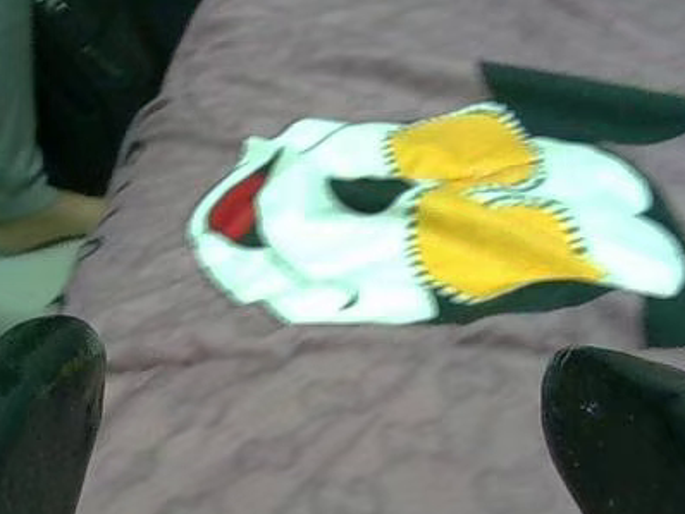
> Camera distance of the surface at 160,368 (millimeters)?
215 millimeters.
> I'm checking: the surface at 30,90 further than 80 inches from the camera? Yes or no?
No.
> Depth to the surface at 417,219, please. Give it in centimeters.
27.7 centimeters.
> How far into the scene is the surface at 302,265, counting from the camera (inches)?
10.2 inches.
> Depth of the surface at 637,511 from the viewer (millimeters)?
79 millimeters.
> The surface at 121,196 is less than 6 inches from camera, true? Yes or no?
No.
